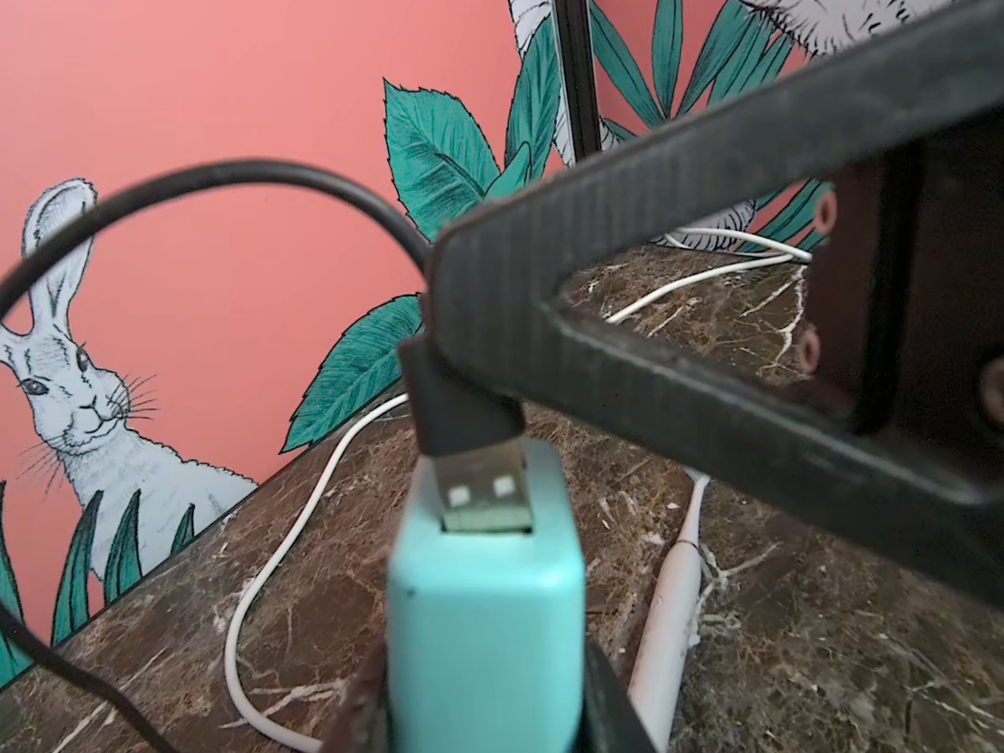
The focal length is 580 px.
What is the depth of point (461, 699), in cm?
7.2
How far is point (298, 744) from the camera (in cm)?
33.5
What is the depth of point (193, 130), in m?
0.483
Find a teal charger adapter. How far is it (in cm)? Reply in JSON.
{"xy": [484, 607], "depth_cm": 7.0}
